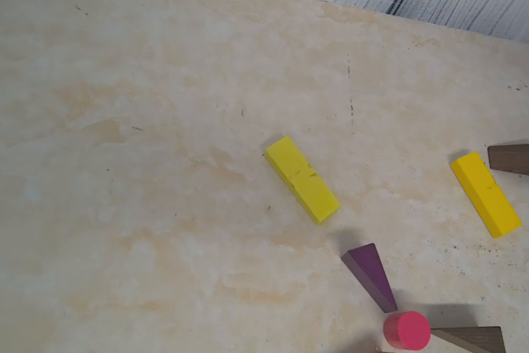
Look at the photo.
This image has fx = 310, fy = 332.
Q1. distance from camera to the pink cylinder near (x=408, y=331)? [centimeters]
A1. ~26.2cm

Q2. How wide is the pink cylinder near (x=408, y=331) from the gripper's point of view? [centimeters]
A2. ~3.9cm

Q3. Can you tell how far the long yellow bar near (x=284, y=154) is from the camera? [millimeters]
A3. ~314mm

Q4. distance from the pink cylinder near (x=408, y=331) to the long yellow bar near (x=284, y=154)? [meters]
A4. ~0.188m

